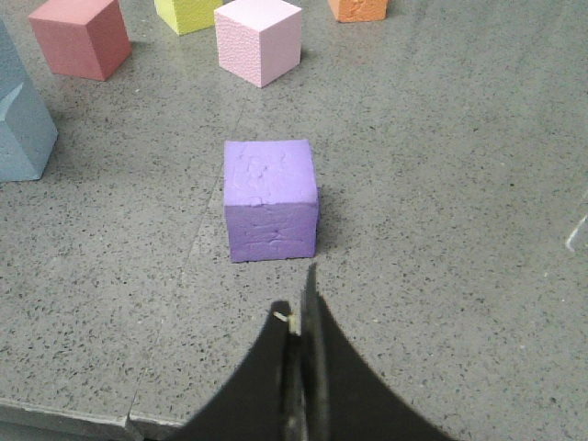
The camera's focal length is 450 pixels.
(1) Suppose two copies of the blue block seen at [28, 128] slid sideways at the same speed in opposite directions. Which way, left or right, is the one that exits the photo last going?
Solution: Right.
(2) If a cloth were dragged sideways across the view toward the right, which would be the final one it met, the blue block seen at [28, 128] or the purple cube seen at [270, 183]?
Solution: The purple cube.
